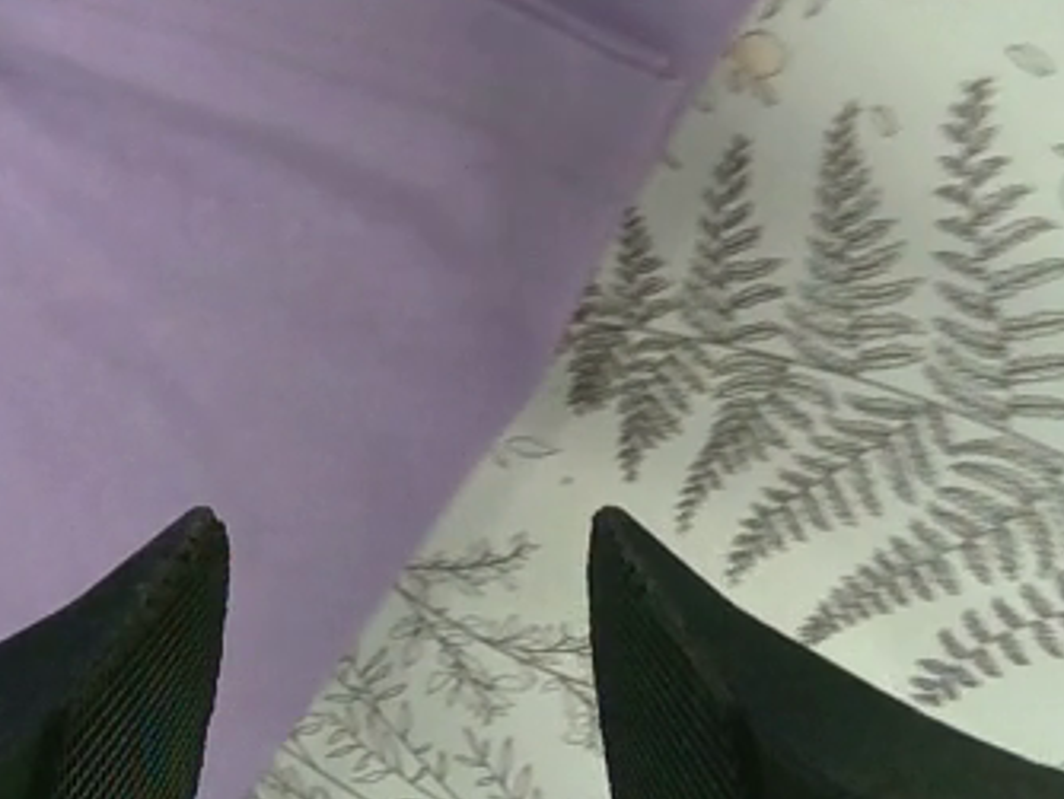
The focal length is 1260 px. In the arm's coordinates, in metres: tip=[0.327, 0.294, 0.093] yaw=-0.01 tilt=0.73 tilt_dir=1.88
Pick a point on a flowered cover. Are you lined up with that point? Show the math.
Flowered cover: pixel (1005, 326)
Spot straight below the gripper: (528, 402)
Offset right in the image ≈ 0.078 m
Offset up in the image ≈ 0.017 m
Image right, in the arm's axes = (cos(yaw), sin(yaw)) = (cos(-0.01), sin(-0.01)) = (1.000, -0.010)
Image up, in the arm's axes = (-sin(yaw), cos(yaw)) = (0.010, 1.000)
Move = offset right × image right + offset up × image up = 0.078 × (1.000, -0.010) + 0.017 × (0.010, 1.000) = (0.078, 0.016) m
Goal = tip + move = (0.327, 0.294) + (0.078, 0.016) = (0.405, 0.310) m
Distance to move = √(0.078² + 0.016²) = 0.080 m
Lined up (within 0.02 m)? 0.080 ≥ 0.02, so no
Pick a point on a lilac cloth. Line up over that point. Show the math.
Lilac cloth: pixel (49, 71)
Spot straight below the gripper: (528, 402)
Offset right in the image ≈ -0.091 m
Offset up in the image ≈ 0.058 m
Image right, in the arm's axes = (cos(yaw), sin(yaw)) = (cos(-0.01), sin(-0.01)) = (1.000, -0.010)
Image up, in the arm's axes = (-sin(yaw), cos(yaw)) = (0.010, 1.000)
Move = offset right × image right + offset up × image up = -0.091 × (1.000, -0.010) + 0.058 × (0.010, 1.000) = (-0.090, 0.059) m
Goal = tip + move = (0.327, 0.294) + (-0.090, 0.059) = (0.237, 0.353) m
Distance to move = √((-0.090)² + 0.059²) = 0.108 m
Lined up before the move (within 0.02 m)? 0.108 ≥ 0.02, so no
